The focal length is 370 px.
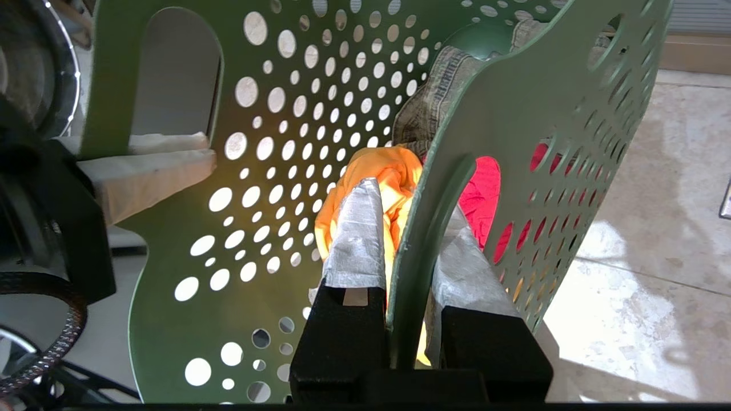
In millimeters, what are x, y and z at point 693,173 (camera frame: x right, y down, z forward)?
(570, -54, 638)

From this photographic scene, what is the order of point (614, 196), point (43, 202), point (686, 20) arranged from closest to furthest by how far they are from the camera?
point (43, 202), point (686, 20), point (614, 196)

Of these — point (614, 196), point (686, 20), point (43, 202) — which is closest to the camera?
point (43, 202)

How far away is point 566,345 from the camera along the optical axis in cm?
69.5

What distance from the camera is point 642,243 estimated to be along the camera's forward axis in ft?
2.167

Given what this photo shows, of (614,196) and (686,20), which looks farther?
(614,196)

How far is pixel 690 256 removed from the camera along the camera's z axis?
630 mm

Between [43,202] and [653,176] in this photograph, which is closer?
[43,202]

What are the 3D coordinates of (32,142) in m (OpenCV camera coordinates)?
(-0.137, -0.025, 0.147)

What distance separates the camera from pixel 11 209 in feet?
0.507

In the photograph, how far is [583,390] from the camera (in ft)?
2.225

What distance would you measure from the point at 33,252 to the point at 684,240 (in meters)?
0.848

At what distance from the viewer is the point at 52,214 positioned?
150mm

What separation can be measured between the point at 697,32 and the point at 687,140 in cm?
19.8

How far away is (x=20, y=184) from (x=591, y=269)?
2.607 feet

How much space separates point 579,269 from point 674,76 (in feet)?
1.260

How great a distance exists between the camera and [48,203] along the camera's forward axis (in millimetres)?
151

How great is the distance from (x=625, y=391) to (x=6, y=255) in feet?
2.795

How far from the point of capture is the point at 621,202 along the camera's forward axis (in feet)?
2.233

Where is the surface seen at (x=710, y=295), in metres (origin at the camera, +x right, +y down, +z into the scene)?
(0.579, 0.155, 0.615)

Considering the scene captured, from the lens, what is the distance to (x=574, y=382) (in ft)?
2.246

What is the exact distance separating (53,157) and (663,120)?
2.814 feet
